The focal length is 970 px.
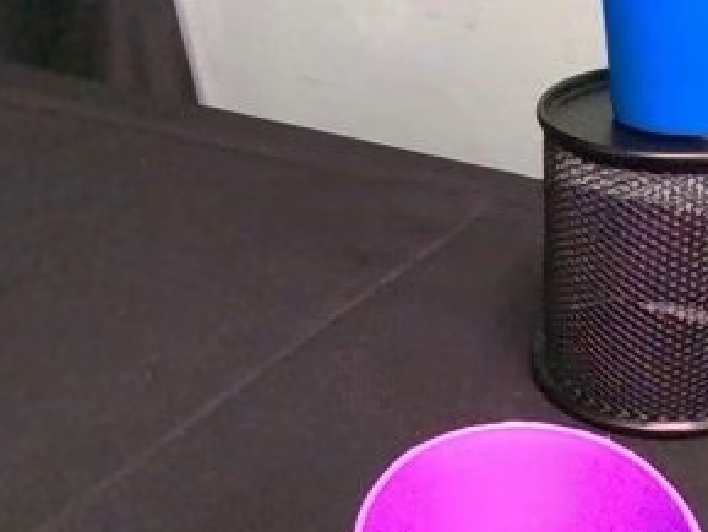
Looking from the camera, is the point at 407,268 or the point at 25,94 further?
the point at 25,94

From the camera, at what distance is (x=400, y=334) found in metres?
0.377

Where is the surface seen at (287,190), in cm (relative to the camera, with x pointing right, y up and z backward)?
(-3.4, 4.0, -51.6)

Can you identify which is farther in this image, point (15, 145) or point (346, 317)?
point (15, 145)

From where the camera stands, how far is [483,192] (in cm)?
49.1

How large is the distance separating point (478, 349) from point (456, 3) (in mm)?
534

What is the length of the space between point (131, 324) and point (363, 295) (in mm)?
95

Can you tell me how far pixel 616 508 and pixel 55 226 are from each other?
1.308 ft

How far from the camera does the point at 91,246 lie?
473 millimetres

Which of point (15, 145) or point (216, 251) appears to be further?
point (15, 145)

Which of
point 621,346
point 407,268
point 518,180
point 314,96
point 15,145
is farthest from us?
point 314,96

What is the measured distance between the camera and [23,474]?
32.3 cm

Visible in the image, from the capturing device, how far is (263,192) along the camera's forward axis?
0.515 metres

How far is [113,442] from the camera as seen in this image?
33.3cm

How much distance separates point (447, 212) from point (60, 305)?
18.3 centimetres

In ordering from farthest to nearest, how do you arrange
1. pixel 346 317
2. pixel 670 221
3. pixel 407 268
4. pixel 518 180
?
pixel 518 180
pixel 407 268
pixel 346 317
pixel 670 221

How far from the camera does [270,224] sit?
0.480 meters

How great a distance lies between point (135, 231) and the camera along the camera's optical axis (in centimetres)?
48.4

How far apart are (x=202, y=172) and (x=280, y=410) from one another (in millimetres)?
238

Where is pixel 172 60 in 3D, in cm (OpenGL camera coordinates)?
(-18.9, 21.8, -104.8)

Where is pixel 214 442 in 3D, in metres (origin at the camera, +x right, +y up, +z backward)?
(-0.046, -0.059, -0.327)

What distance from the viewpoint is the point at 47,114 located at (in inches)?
26.02

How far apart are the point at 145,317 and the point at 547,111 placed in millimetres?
192
